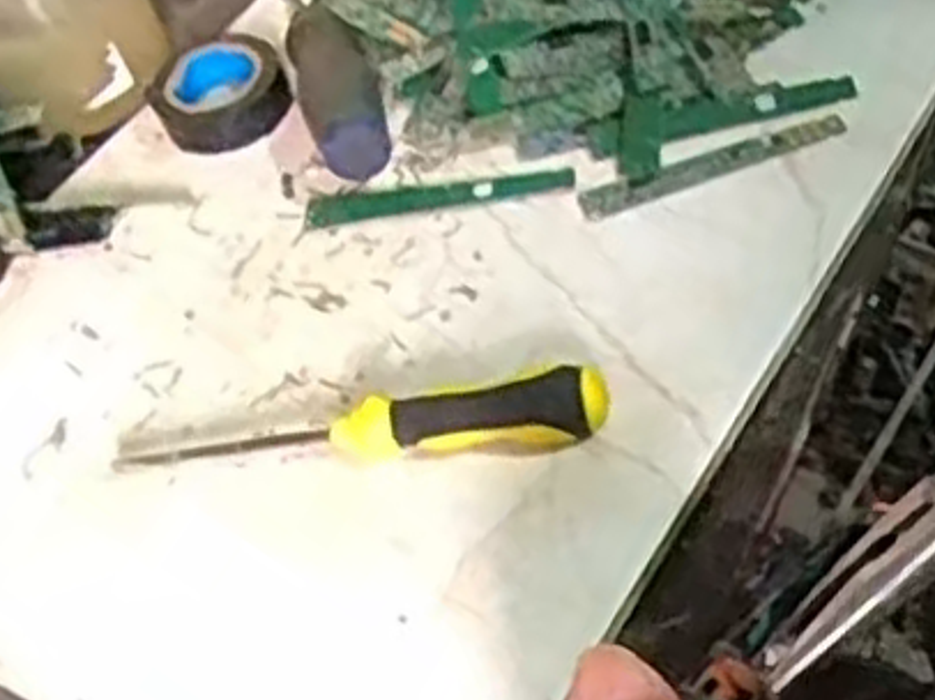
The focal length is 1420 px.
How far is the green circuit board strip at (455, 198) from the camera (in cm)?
51.9
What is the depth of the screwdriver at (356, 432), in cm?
43.9
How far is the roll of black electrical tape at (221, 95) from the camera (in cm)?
55.8
